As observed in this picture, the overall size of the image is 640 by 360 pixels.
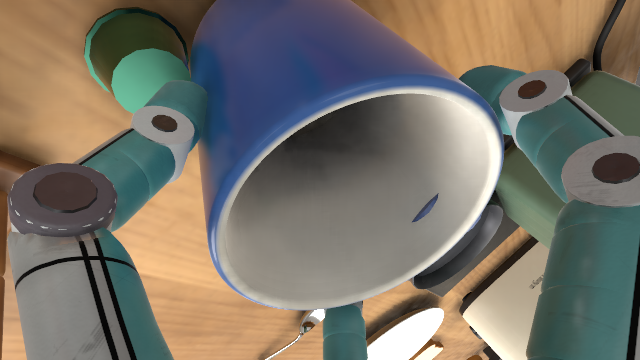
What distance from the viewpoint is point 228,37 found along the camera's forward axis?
0.352 feet

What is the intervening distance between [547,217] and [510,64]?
0.408 ft

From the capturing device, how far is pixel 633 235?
0.052 meters

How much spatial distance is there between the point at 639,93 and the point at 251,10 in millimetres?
327

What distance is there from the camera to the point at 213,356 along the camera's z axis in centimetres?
31.9

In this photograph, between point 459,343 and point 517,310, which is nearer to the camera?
point 517,310

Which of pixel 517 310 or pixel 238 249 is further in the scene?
pixel 517 310

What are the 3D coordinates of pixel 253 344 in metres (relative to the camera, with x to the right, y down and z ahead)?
(-0.061, 0.152, 0.343)

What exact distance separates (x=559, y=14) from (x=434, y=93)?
272mm

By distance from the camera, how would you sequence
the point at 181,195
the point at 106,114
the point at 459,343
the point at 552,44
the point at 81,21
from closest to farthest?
the point at 81,21 < the point at 106,114 < the point at 181,195 < the point at 552,44 < the point at 459,343

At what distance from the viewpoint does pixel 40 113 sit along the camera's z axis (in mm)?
140

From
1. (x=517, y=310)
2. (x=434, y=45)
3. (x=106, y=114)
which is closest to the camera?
(x=106, y=114)

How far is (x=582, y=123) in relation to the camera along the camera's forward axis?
68mm

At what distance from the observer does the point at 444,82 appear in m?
0.074

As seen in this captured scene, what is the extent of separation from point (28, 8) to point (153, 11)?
3.8 cm

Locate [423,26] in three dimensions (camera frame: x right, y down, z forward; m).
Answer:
(0.059, -0.088, 0.212)

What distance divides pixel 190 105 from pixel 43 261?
50 millimetres

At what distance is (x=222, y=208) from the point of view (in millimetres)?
76

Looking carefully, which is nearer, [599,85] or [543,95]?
[543,95]

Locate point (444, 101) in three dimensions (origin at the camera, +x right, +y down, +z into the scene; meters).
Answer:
(0.035, -0.022, 0.104)

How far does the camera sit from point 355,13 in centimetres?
10.3

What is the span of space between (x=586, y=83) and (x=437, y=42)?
178mm

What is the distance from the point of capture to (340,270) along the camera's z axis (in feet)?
0.417
